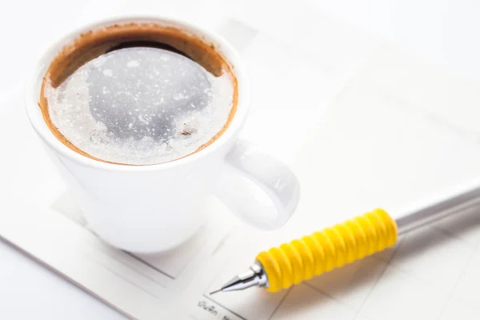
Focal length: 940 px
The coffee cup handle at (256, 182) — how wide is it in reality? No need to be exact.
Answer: 1 inch
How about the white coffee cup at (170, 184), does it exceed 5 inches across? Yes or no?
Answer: no
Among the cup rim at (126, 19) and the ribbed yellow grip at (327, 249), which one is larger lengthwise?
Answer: the cup rim
